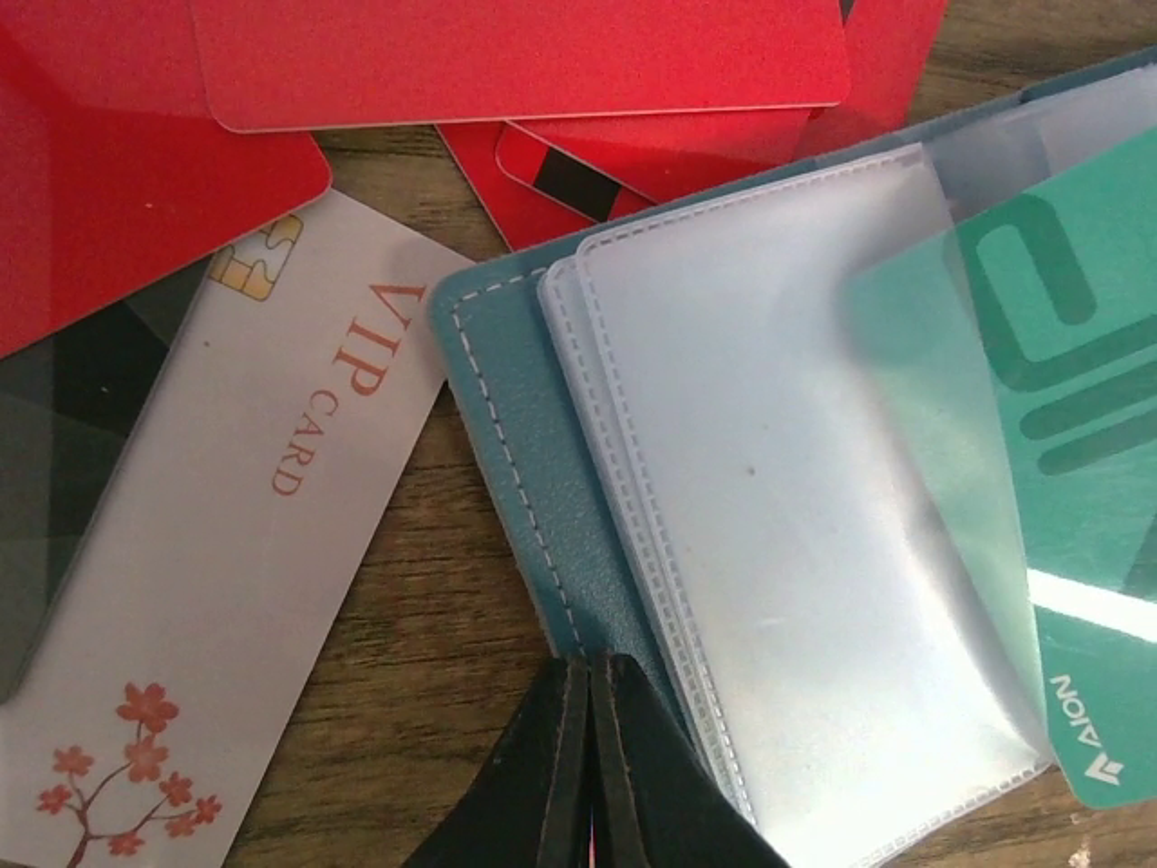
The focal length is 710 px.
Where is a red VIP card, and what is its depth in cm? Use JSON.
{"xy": [291, 64], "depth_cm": 8.3}
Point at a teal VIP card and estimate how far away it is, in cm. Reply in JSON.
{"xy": [1038, 290], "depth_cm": 8.7}
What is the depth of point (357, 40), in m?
0.09
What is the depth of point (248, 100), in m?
0.08
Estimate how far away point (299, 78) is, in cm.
8.4
